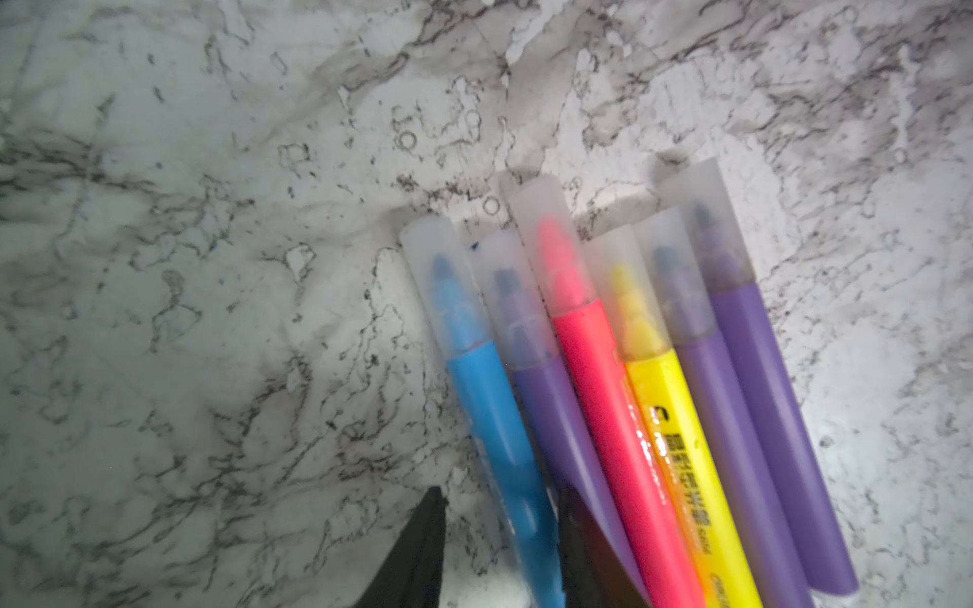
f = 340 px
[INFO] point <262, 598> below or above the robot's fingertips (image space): below
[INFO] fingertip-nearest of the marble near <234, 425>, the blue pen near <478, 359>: the blue pen
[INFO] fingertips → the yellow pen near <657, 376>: 6 centimetres
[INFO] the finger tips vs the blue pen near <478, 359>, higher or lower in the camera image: lower
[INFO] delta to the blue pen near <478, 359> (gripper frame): left 1 centimetre / up 3 centimetres / forward 2 centimetres
